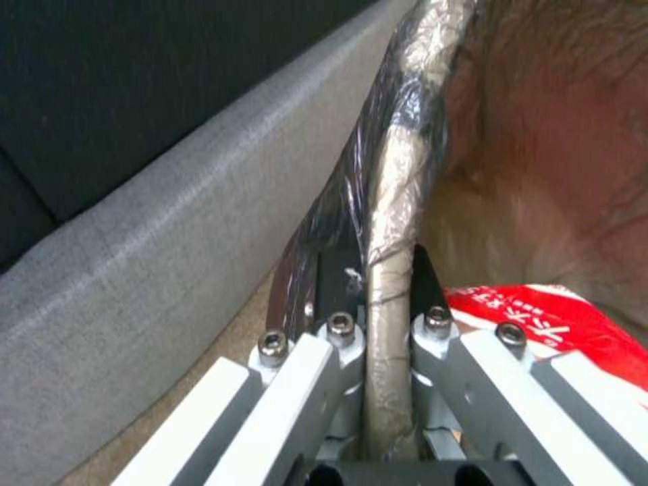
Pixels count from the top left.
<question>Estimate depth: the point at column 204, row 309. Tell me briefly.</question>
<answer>I'd estimate 35.8 cm.</answer>
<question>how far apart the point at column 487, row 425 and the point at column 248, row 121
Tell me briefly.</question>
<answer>The distance is about 29.7 cm.</answer>
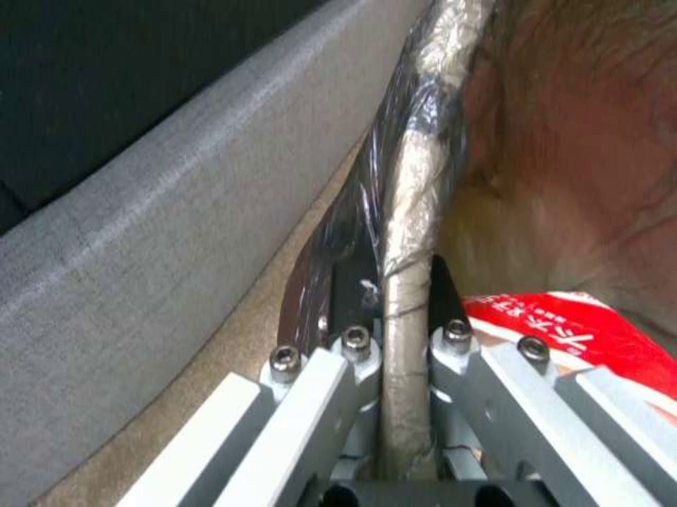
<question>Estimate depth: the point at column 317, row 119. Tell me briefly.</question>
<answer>I'd estimate 40.9 cm.</answer>
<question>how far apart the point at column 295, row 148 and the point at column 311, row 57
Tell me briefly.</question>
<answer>The distance is about 7.6 cm.</answer>
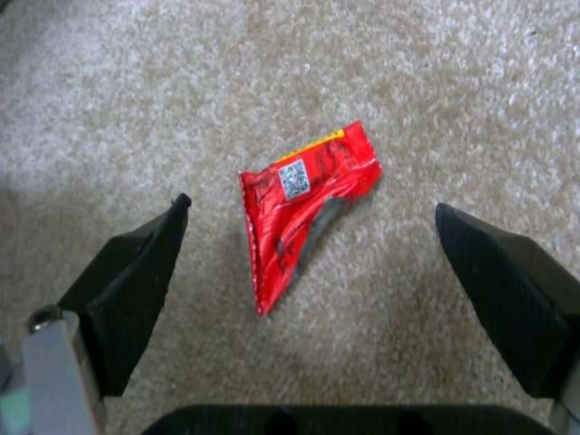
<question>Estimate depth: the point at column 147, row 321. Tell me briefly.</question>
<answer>I'd estimate 9.4 cm.</answer>
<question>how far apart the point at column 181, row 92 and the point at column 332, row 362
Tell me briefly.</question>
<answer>The distance is about 14.9 cm.</answer>
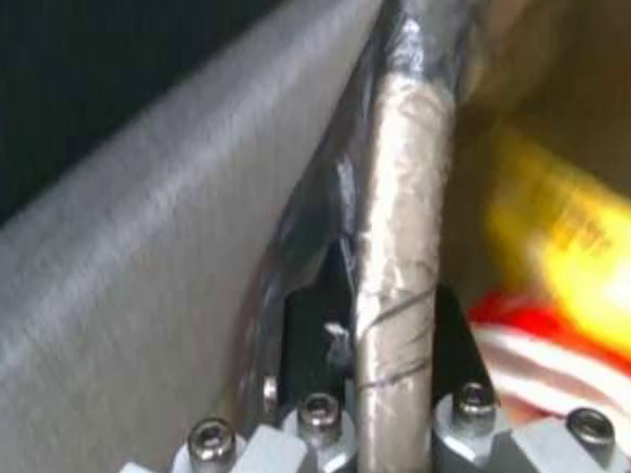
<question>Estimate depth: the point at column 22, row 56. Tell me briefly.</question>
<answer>I'd estimate 19.6 cm.</answer>
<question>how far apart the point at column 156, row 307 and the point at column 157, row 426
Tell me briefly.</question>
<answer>The distance is about 7.9 cm.</answer>
